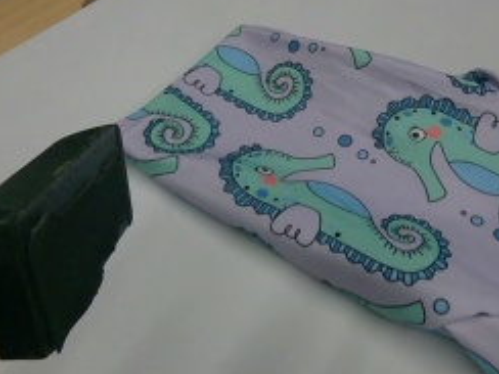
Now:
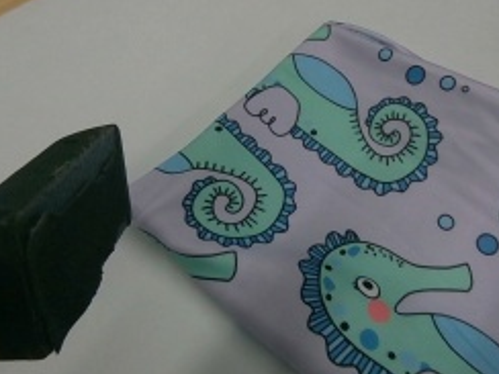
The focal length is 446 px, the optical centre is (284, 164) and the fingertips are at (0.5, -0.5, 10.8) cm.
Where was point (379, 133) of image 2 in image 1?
[274, 86]
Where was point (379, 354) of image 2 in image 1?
[268, 199]
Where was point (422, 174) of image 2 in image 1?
[302, 106]
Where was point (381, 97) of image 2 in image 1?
[274, 63]
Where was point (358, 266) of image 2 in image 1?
[260, 161]
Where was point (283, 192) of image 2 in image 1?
[210, 126]
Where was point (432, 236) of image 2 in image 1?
[309, 140]
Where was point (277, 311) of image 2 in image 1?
[203, 184]
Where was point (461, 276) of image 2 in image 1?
[327, 161]
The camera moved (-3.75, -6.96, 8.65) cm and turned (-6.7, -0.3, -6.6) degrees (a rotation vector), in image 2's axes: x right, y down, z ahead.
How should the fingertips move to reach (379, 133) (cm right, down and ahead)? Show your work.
In image 1: (274, 86)
Lens distortion: small
Without the rotation = (274, 86) rotated by (6.7, 0.3, 6.6) degrees = (288, 30)
Disparity in y = 30 − 133 = -103 px
Pixels from centre = 30 − 164 = -134 px
Depth = (focal length × move down − pixels from centre × move ahead) ÷ disparity = (446 × (-6.96) − (-134) × 8.65) ÷ (-103) = (-3104.16 − (-1159.1)) ÷ (-103) = -1945.06 ÷ (-103) = 18.9 cm
Right of the camera = (x − centre x) × depth ÷ focal length = (379 − 284) × 18.9 ÷ 446 = 4.0 cm
Down from the camera = (y − centre y) × depth ÷ focal length = (133 − 164) × 18.9 ÷ 446 = -1.3 cm
Offset = (right, down, depth) − fingertips = (4.0, -1.3, 18.9) − (0.5, -0.5, 10.8) = (3.5, -0.8, 8.1) cm
Is that point where the fingertips would close? no
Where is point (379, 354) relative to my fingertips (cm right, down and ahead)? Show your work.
In image 1: (268, 199)
Lens distortion: small
Without the rotation = (268, 199) rotated by (6.7, 0.3, 6.6) degrees = (269, 145)
Disparity in y = 145 − 354 = -209 px
Pixels from centre = 145 − 164 = -19 px
Depth = (focal length × move down − pixels from centre × move ahead) ÷ disparity = (446 × (-6.96) − (-19) × 8.65) ÷ (-209) = (-3104.16 − (-164.35)) ÷ (-209) = -2939.81 ÷ (-209) = 14.1 cm
Right of the camera = (x − centre x) × depth ÷ focal length = (379 − 284) × 14.1 ÷ 446 = 3.0 cm
Down from the camera = (y − centre y) × depth ÷ focal length = (354 − 164) × 14.1 ÷ 446 = 6.0 cm
Offset = (right, down, depth) − fingertips = (3.0, 6.0, 14.1) − (0.5, -0.5, 10.8) = (2.5, 6.5, 3.3) cm
Is that point where the fingertips would close? no
